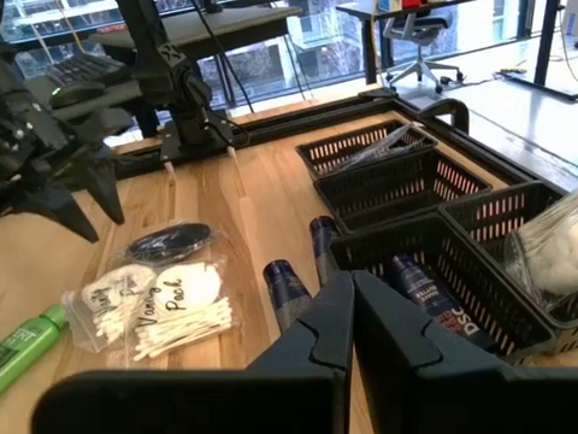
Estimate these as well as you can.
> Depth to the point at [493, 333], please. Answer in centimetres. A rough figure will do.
It's about 28 cm away.
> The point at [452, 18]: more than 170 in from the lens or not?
Nope
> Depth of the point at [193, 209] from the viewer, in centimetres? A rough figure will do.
Its depth is about 55 cm.
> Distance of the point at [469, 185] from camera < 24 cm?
Nope
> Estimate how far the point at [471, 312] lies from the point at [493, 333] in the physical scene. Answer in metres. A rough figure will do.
That's roughly 0.03 m.
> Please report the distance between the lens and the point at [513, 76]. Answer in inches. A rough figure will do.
Somewhere near 121 in.
